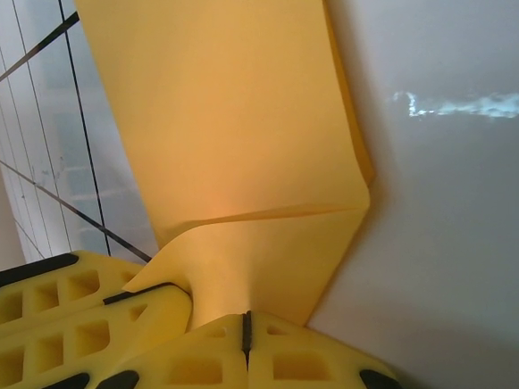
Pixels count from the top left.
Operator: What translation of the gripper, in its own frame, lands the fingertips on the thin orange-yellow paper sheet at (223,81), in cm?
Robot: 1 cm left, 6 cm up and 2 cm forward to get there.
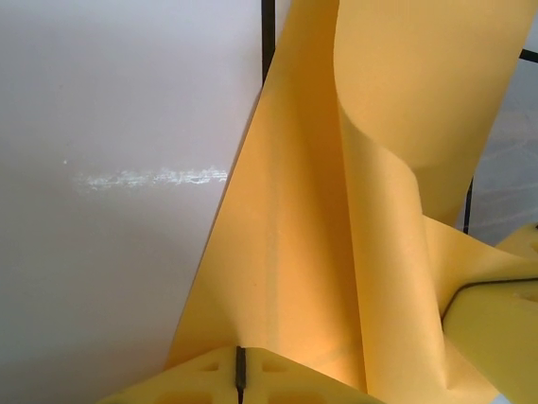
Operator: What translation of the gripper, in its own frame, lands the fingertips on the thin orange-yellow paper sheet at (335,262), in cm?
Robot: 3 cm right, 2 cm up and 2 cm forward to get there.
